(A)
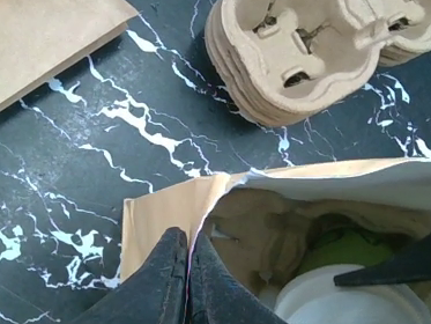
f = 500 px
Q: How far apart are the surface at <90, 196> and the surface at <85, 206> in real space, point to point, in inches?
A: 0.3
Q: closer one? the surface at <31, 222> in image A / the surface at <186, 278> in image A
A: surface at <186, 278> in image A
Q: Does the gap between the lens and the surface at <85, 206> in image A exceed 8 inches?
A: Yes.
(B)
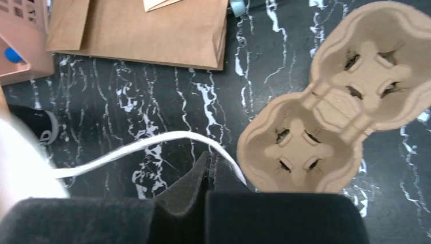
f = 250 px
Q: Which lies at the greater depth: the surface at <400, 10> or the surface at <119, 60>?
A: surface at <119, 60>
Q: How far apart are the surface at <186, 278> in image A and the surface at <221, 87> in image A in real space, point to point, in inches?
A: 12.3
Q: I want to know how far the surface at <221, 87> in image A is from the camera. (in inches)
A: 16.0
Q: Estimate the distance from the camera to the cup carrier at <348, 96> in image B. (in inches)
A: 8.9
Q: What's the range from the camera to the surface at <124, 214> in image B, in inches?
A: 1.3
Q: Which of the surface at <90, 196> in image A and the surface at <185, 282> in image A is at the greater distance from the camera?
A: surface at <90, 196> in image A
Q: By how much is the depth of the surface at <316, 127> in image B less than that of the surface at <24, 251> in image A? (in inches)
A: 3.8
